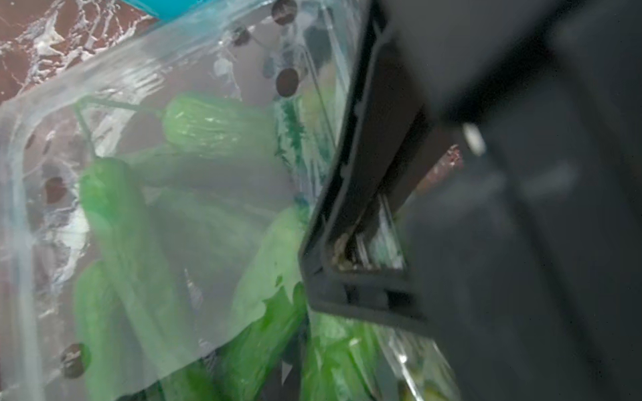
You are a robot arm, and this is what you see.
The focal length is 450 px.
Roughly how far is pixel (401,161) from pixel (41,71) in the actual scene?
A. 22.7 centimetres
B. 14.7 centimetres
A.

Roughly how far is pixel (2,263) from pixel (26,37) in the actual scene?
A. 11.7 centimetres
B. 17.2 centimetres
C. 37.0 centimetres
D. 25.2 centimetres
A.

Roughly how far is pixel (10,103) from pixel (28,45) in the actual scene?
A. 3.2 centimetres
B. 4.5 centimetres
B.

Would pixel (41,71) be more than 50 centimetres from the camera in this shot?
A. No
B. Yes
A.

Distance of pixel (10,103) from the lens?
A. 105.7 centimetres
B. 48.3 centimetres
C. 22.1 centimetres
C.

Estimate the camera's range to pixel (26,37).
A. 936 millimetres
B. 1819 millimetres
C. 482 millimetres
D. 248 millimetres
D.

